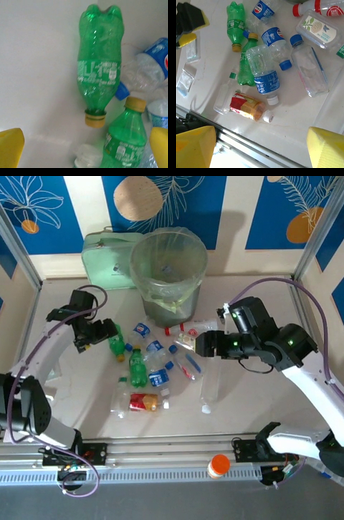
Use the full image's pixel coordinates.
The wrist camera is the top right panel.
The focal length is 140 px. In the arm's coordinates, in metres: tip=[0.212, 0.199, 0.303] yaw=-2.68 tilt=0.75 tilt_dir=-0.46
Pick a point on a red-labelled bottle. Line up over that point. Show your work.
Red-labelled bottle: at (247, 106)
Where the gripper would land: (316, 108)
Error right in the picture ≈ -0.174 m
Error up in the picture ≈ 0.001 m
Picture right, in the arm's axes = (cos(yaw), sin(yaw)) = (cos(-2.68), sin(-2.68)) = (-0.895, -0.445)
Picture up, in the arm's axes = (-sin(yaw), cos(yaw)) = (0.445, -0.895)
Move = error right * picture right + error up * picture up = -0.174 * (-0.895, -0.445) + 0.001 * (0.445, -0.895) = (0.156, 0.077) m
New position = tip + move = (0.212, 0.199) + (0.156, 0.077) = (0.368, 0.276) m
Distance to move = sqrt(0.156^2 + 0.077^2) = 0.174 m
Lined up before moving (within 0.02 m)? 0.174 >= 0.02, so no
